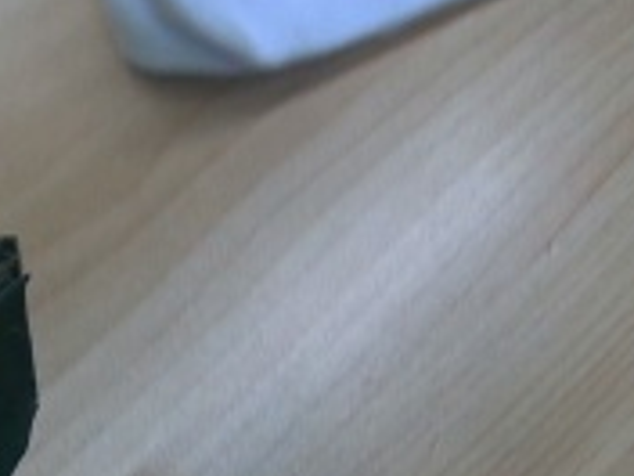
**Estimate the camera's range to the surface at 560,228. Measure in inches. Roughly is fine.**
roughly 7 inches

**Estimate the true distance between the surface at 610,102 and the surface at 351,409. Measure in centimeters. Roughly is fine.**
roughly 10 centimeters

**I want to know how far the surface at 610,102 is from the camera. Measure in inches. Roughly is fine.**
roughly 7 inches

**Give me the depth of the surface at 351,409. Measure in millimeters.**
roughly 144 millimeters

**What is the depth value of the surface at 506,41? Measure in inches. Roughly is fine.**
roughly 8 inches

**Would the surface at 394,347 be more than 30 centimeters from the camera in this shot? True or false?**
false

